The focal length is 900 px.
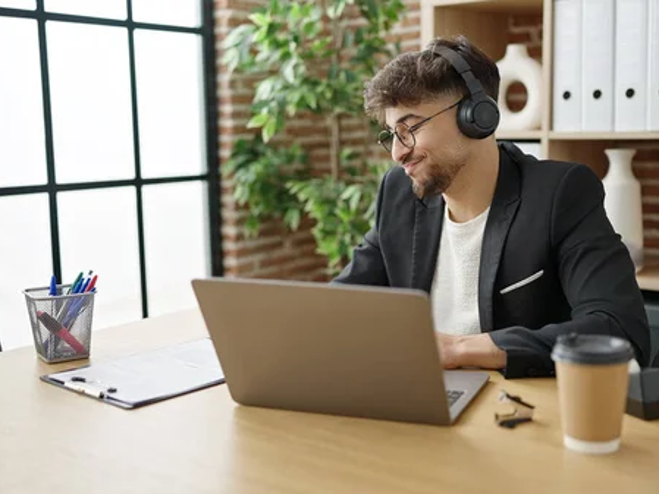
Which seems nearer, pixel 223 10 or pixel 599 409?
pixel 599 409

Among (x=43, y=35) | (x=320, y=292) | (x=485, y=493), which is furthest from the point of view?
(x=43, y=35)

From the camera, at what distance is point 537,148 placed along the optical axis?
283 centimetres

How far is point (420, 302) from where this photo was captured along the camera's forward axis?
1.08m

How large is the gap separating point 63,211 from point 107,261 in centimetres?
27

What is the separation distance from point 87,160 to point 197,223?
0.59 meters

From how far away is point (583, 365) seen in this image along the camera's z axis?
103 cm

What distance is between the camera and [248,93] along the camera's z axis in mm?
3650

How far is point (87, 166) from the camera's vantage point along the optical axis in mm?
3231

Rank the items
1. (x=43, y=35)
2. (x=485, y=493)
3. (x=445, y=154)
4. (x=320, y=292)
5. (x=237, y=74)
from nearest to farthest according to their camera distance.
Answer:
(x=485, y=493)
(x=320, y=292)
(x=445, y=154)
(x=43, y=35)
(x=237, y=74)

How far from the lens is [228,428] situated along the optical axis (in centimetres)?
122

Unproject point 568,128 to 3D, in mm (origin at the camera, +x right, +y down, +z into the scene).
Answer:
(734, -365, 2717)

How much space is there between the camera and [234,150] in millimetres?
3580

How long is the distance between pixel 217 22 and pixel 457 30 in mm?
1078

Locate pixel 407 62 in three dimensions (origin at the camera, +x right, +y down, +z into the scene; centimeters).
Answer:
(15, -36, 176)

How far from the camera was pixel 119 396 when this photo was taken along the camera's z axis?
1.37 metres

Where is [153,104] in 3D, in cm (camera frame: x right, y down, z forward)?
(-67, -54, 344)

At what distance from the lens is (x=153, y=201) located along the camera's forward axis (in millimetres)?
3487

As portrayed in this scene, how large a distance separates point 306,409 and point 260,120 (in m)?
2.22

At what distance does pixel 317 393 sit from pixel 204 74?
2.57m

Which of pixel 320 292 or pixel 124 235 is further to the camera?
pixel 124 235

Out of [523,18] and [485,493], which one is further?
[523,18]

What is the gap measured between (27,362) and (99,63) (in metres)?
1.86
